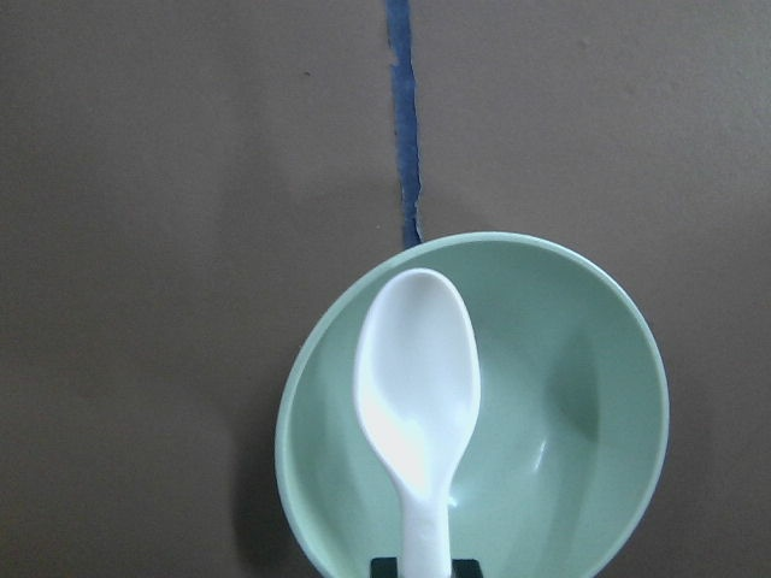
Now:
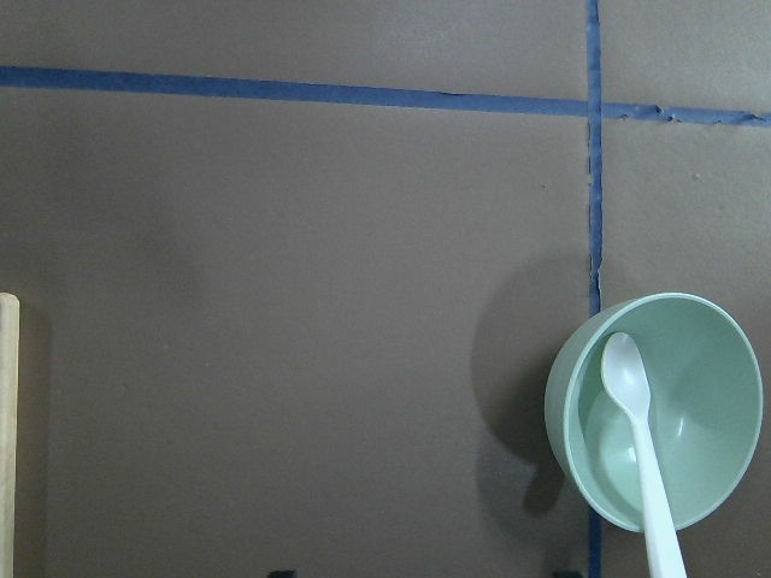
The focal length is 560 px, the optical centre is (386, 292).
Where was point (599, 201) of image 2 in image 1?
[409, 93]
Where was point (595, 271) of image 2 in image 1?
[410, 205]
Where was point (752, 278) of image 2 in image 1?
[690, 201]
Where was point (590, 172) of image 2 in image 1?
[391, 46]
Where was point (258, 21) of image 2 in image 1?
out of view
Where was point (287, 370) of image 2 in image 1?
out of view
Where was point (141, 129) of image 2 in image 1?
out of view
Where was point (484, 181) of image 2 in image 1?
[201, 72]
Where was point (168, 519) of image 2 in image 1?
out of view
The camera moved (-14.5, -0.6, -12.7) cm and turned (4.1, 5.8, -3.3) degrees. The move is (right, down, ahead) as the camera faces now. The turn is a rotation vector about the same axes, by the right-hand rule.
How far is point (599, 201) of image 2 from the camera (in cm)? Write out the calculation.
Same point in image 1: (409, 93)
Lens distortion: small
Corrected for the turn = (409, 93) rotated by (-4.1, -5.8, 3.3) degrees = (362, 137)
Parallax in x = 362 - 599 = -237 px
Pixels from centre = 362 - 386 = -24 px
Depth = (focal length · move right - pixels from centre · move ahead) / parallax = (560 · (-14.5) - (-24) · (-12.7)) / (-237) = (-8120 - 304.8) / (-237) = -8424.8 / (-237) = 35.5 cm
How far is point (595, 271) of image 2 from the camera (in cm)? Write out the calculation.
Same point in image 1: (410, 205)
Lens distortion: small
Corrected for the turn = (410, 205) rotated by (-4.1, -5.8, 3.3) degrees = (357, 246)
Parallax in x = 357 - 595 = -238 px
Pixels from centre = 357 - 386 = -29 px
Depth = (focal length · move right - pixels from centre · move ahead) / parallax = (560 · (-14.5) - (-29) · (-12.7)) / (-238) = (-8120 - 368.3) / (-238) = -8488.3 / (-238) = 35.7 cm
